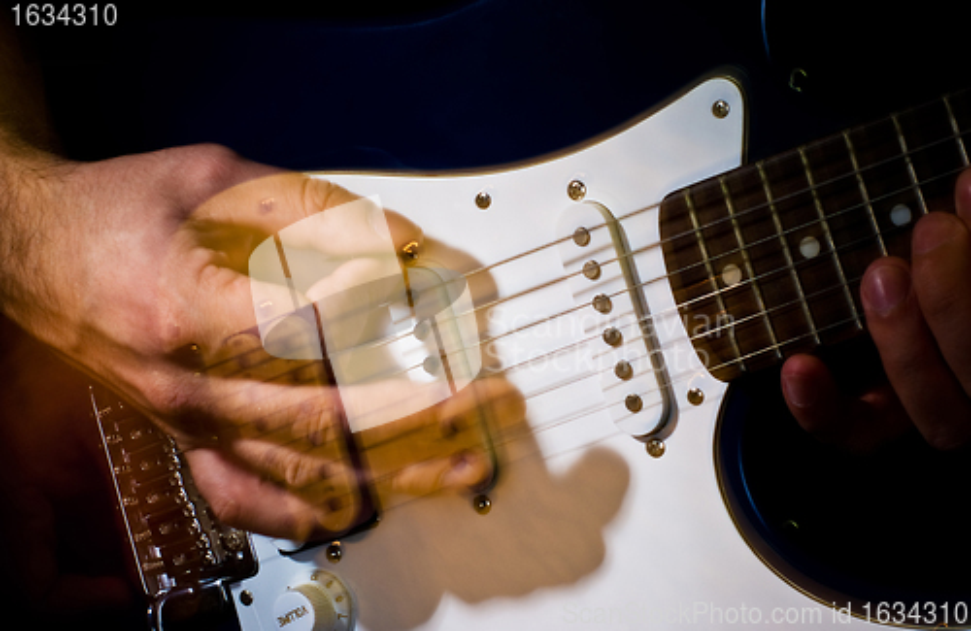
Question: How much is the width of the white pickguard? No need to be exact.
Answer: about 8 in

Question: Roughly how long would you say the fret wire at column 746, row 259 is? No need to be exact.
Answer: about 2 in

